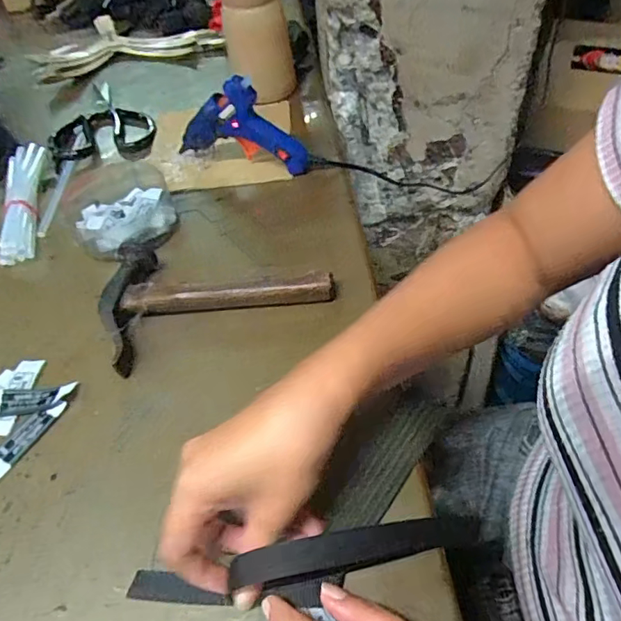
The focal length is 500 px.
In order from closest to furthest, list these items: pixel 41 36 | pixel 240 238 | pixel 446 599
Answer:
1. pixel 446 599
2. pixel 240 238
3. pixel 41 36

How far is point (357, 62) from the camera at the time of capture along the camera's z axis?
544 millimetres

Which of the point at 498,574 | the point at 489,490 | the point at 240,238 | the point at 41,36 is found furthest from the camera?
the point at 41,36

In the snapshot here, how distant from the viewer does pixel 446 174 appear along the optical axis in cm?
61.2

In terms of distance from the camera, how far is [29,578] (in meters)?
0.300

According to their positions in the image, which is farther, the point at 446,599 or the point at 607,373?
the point at 446,599

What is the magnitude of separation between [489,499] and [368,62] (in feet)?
1.463

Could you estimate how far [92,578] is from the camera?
0.296 metres

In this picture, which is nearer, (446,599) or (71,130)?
(446,599)

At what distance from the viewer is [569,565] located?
26.3 centimetres

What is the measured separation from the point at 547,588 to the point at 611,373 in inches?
6.24

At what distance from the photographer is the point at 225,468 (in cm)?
25.2

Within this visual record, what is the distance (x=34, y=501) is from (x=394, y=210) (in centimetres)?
50.0

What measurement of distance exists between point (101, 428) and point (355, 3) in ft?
1.409

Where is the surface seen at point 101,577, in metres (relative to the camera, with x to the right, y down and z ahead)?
(-0.121, 0.156, 0.296)

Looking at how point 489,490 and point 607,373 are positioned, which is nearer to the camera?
point 607,373

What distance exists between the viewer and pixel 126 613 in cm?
28.1

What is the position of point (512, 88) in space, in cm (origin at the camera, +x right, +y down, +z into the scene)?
(22.0, -23.9, 53.7)

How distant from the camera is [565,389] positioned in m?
0.214

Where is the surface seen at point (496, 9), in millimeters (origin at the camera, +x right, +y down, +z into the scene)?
(179, -287, 477)

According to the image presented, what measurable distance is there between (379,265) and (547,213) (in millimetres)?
423

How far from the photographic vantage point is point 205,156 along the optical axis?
22.43 inches

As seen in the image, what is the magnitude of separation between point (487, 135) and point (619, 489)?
48.6 cm
